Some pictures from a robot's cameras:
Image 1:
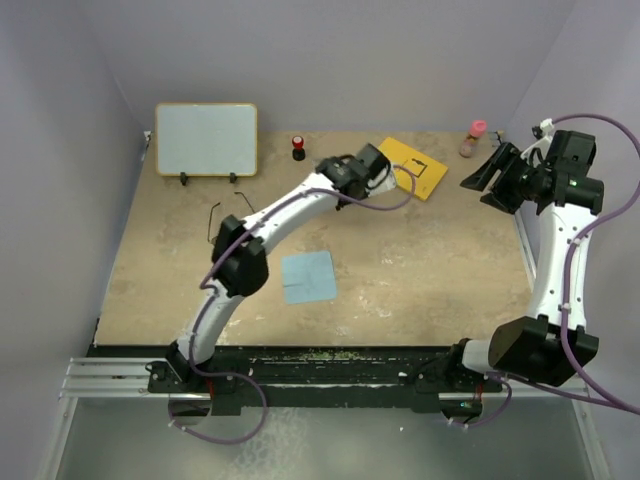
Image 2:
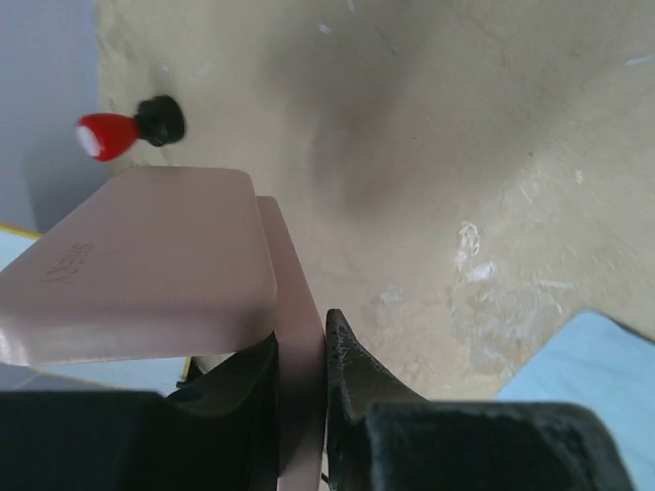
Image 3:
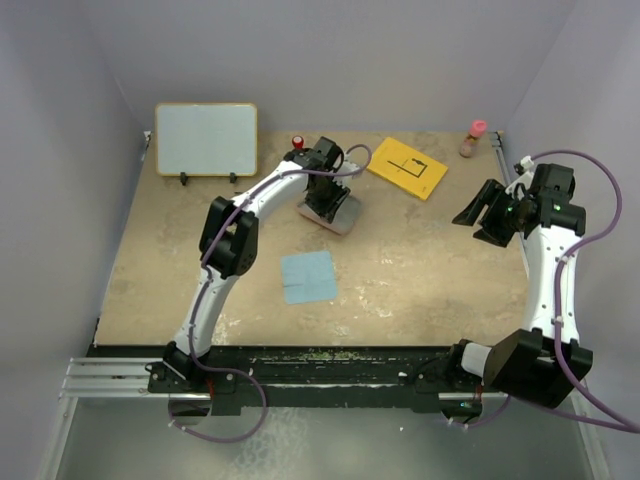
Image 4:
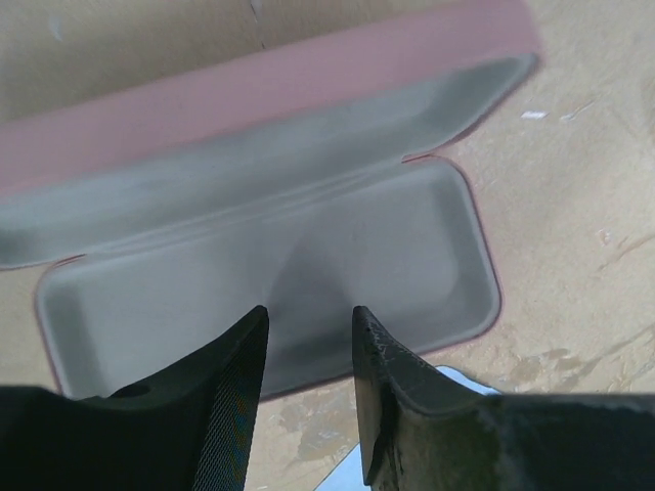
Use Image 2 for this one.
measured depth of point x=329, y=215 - 30 cm
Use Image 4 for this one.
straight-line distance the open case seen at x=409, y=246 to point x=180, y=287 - 9 cm
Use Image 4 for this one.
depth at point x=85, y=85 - 13 cm
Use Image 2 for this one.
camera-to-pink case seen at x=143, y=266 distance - 11 cm
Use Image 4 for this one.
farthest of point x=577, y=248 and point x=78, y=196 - Point x=577, y=248
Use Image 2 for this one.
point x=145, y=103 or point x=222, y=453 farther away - Point x=145, y=103
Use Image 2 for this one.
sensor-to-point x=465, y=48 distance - 20 cm
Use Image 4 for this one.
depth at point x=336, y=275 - 16 cm
